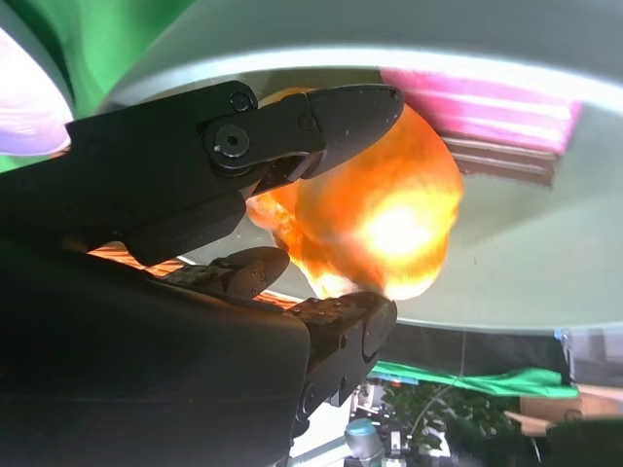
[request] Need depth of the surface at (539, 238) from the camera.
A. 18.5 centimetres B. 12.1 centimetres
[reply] A.
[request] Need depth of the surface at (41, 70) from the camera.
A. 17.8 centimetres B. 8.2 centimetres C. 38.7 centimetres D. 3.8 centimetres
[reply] A.
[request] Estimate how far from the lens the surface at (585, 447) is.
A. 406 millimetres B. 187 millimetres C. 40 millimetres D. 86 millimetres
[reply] B.
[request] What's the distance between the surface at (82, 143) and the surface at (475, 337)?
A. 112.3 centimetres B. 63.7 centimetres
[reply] A.
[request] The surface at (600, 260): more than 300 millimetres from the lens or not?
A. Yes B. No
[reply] B.
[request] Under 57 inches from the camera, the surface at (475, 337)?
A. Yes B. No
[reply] A.
